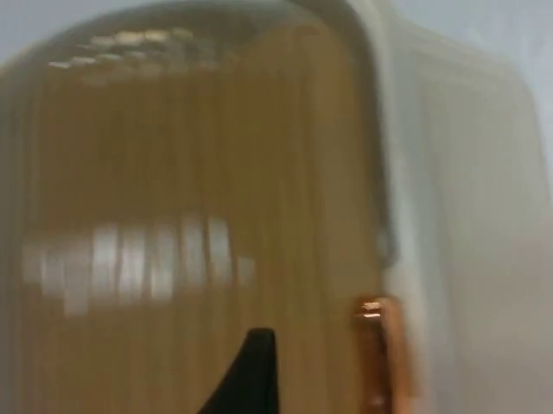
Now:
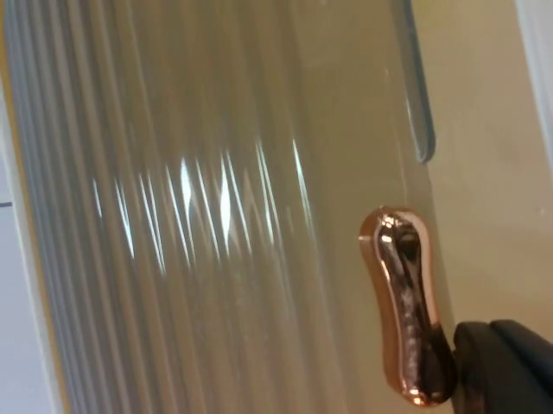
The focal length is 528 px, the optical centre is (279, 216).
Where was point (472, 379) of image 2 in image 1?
on the gripper
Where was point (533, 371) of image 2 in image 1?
on the gripper
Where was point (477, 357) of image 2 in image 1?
on the gripper
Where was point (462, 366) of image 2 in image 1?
on the gripper
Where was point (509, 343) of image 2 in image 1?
on the gripper
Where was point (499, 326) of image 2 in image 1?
on the gripper
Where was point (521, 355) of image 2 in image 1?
on the gripper
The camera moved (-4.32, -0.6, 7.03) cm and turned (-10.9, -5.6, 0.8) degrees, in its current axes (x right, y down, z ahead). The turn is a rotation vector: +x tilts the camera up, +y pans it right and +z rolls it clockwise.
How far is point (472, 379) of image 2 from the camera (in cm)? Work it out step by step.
In image 1: it moves with the camera, so can't triangulate
Depth by eye ~ 10.5 cm
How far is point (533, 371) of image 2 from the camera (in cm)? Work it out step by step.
In image 1: it moves with the camera, so can't triangulate
Depth by eye ~ 9.5 cm
